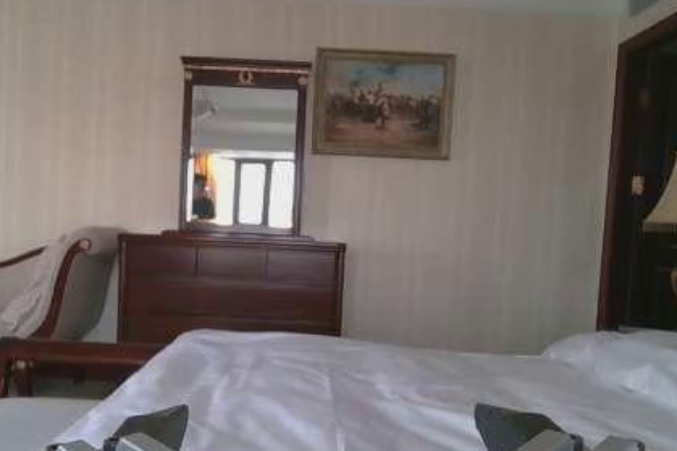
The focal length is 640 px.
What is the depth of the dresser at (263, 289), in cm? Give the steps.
Physical span ~ 113.2 cm
Edges: (120, 286), (342, 291)
Span in the image = sqrt((342 - 120)**2 + (291 - 286)**2) = 222 px
Depth = focal length * physical span / span in the image = 640 * 113.2 / 222 = 326.3 cm
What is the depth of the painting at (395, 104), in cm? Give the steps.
Physical span ~ 78.7 cm
Edges: (316, 100), (451, 107)
Span in the image = sqrt((451 - 316)**2 + (107 - 100)**2) = 135 px
Depth = focal length * physical span / span in the image = 640 * 78.7 / 135 = 373.1 cm
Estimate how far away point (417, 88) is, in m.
3.67
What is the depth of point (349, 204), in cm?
371.6
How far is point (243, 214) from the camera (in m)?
3.69
